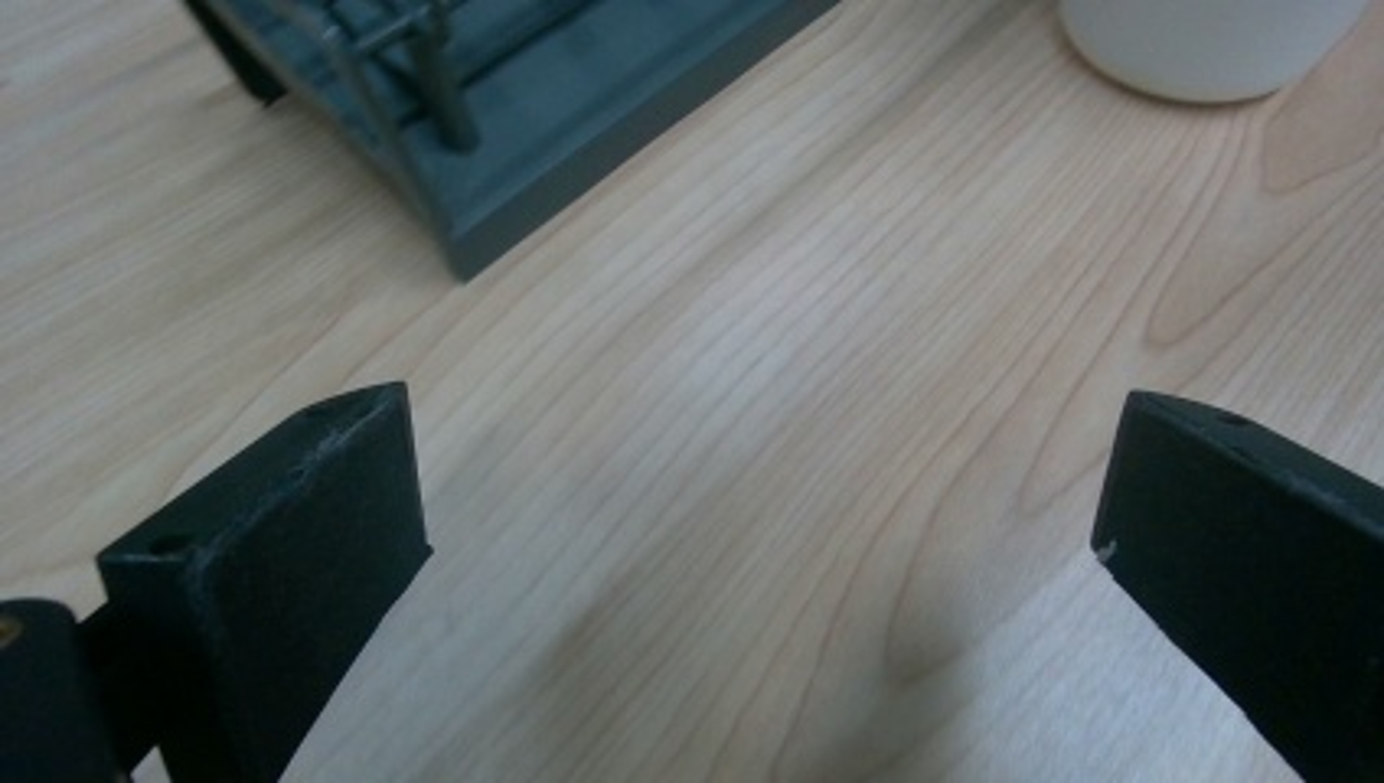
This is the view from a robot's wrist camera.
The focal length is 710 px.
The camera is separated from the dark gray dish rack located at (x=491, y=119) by 0.158 meters.
